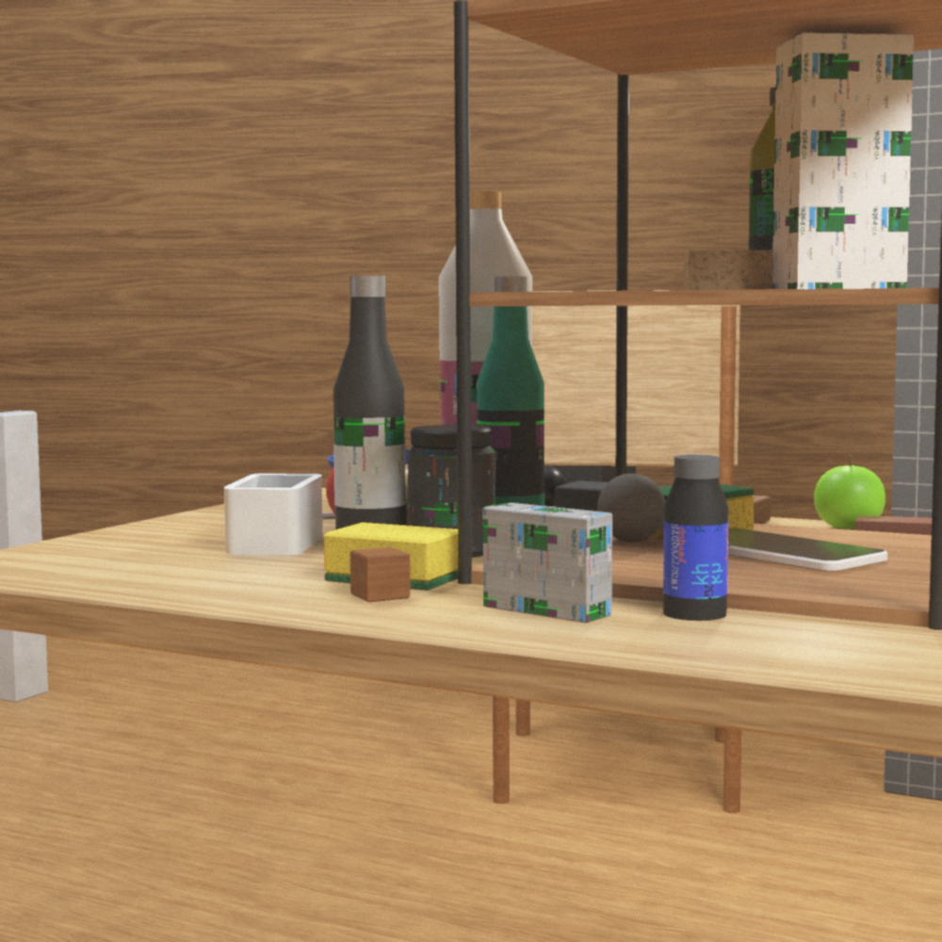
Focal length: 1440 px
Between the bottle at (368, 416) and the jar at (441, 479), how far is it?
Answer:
~8.0 cm
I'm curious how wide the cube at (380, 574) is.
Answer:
~4.2 cm
